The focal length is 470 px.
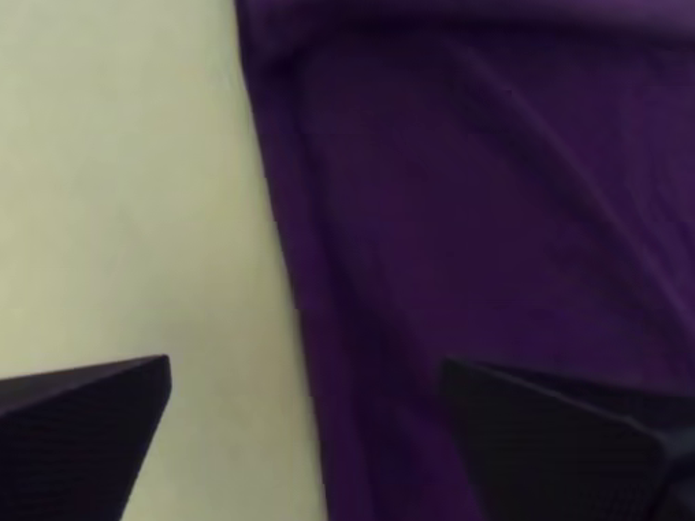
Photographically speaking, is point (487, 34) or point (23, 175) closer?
point (23, 175)

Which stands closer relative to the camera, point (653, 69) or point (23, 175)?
point (23, 175)

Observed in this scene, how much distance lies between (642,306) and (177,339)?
22.1cm

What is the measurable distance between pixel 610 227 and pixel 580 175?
3.0 centimetres

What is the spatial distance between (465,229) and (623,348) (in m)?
0.104

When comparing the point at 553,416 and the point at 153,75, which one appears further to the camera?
the point at 153,75

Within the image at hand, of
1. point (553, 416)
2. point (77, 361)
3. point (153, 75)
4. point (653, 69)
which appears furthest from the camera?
point (653, 69)

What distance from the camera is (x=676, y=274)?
214 millimetres

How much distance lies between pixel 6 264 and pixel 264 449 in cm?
13.8

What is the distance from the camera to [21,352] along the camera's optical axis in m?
0.164

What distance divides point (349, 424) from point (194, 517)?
76 mm

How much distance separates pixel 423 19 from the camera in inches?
7.37

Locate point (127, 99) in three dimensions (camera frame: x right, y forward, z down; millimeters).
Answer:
(-97, 186, -73)

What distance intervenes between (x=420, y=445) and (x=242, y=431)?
7.2 cm

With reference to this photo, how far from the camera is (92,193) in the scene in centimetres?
17.8

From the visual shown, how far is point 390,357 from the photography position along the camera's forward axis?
18.4cm

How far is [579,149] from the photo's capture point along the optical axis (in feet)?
0.694

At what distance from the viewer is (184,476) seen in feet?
0.551

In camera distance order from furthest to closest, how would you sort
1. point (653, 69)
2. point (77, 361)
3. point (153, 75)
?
point (653, 69)
point (153, 75)
point (77, 361)

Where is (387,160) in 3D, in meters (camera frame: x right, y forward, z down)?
(0.017, 0.194, -0.042)

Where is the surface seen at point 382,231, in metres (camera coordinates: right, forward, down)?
(0.014, 0.190, -0.012)

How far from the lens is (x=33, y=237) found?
0.171 m

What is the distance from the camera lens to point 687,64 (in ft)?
0.779
